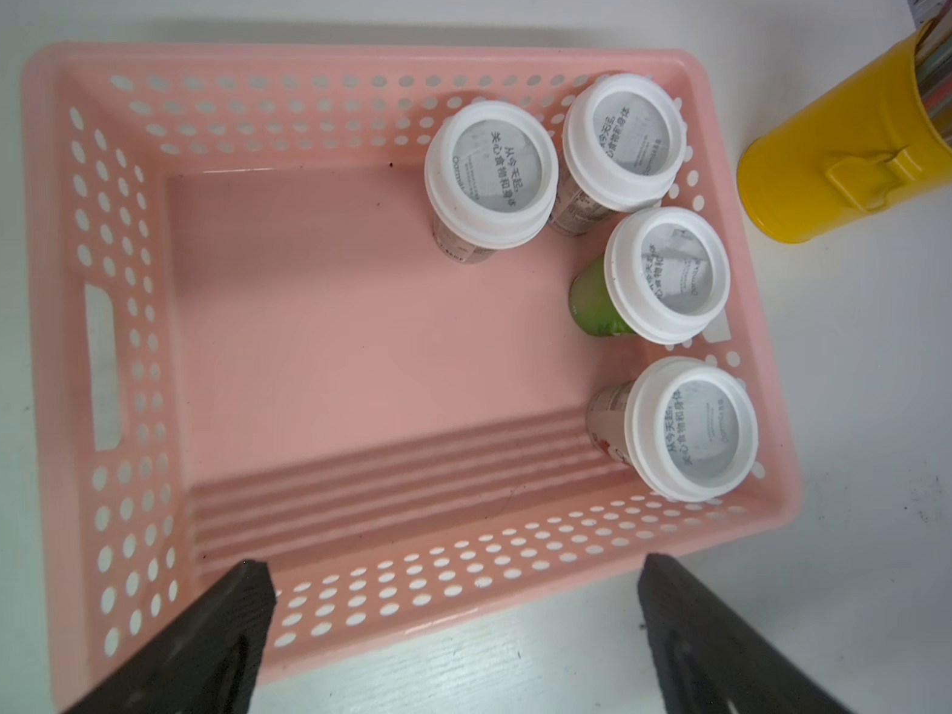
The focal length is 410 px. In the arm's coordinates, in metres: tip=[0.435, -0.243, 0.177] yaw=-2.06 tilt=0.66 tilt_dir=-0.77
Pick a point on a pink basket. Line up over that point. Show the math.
Pink basket: at (91, 177)
Going straight down, the gripper lands at: (404, 477)
Error right in the image ≈ -0.149 m
Error up in the image ≈ 0.136 m
Image right, in the arm's axes = (cos(yaw), sin(yaw)) = (cos(-2.06), sin(-2.06)) = (-0.470, -0.883)
Image up, in the arm's axes = (-sin(yaw), cos(yaw)) = (0.883, -0.470)
Move = error right · image right + error up · image up = -0.149 · (-0.470, -0.883) + 0.136 · (0.883, -0.470) = (0.190, 0.068) m
Goal = tip + move = (0.435, -0.243) + (0.190, 0.068) = (0.625, -0.175) m
Length of the move = √(0.190² + 0.068²) = 0.202 m
Lined up already (within 0.02 m)? 0.202 ≥ 0.02, so no
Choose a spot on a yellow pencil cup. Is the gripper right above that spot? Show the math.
Yellow pencil cup: at (865, 143)
Going straight down, the gripper lands at: (404, 477)
Error right in the image ≈ 0.281 m
Error up in the image ≈ 0.194 m
Image right, in the arm's axes = (cos(yaw), sin(yaw)) = (cos(-2.06), sin(-2.06)) = (-0.470, -0.883)
Image up, in the arm's axes = (-sin(yaw), cos(yaw)) = (0.883, -0.470)
Move = error right · image right + error up · image up = 0.281 · (-0.470, -0.883) + 0.194 · (0.883, -0.470) = (0.039, -0.339) m
Goal = tip + move = (0.435, -0.243) + (0.039, -0.339) = (0.474, -0.582) m
Length of the move = √(0.039² + (-0.339)²) = 0.341 m
Lined up (within 0.02 m)? 0.341 ≥ 0.02, so no
